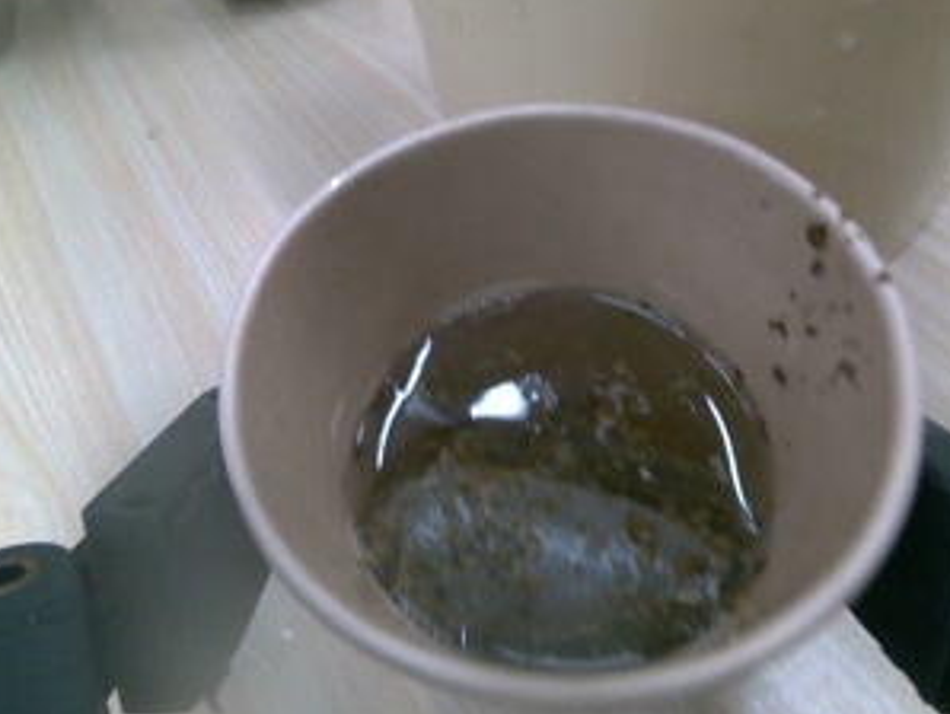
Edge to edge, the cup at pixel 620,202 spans 5.9 centimeters.
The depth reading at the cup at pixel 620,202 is 10.1 centimeters.
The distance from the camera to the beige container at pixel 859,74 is 10.9 centimeters.
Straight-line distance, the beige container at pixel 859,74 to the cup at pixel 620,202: 4.6 centimeters.
